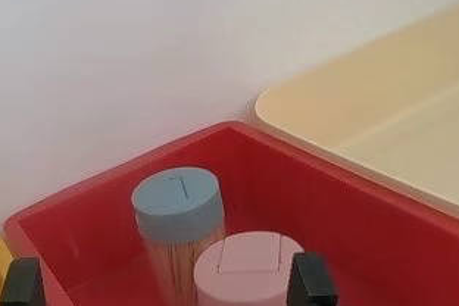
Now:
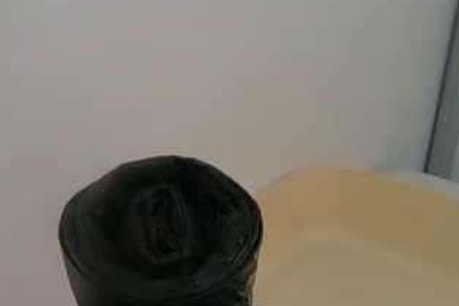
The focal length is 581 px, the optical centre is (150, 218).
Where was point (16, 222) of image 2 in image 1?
out of view
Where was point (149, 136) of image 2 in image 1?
out of view
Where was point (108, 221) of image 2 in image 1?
moved
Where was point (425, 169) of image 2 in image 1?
out of view
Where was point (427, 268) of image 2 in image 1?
out of view
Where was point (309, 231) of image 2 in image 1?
out of view
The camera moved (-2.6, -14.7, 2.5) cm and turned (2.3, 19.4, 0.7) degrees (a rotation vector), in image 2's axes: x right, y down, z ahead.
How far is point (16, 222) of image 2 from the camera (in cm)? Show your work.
Same point in image 1: out of view, so can't triangulate
Depth by eye ≈ 35.5 cm
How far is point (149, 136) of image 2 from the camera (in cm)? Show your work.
Same point in image 1: out of view, so can't triangulate
Depth by eye ≈ 41.5 cm
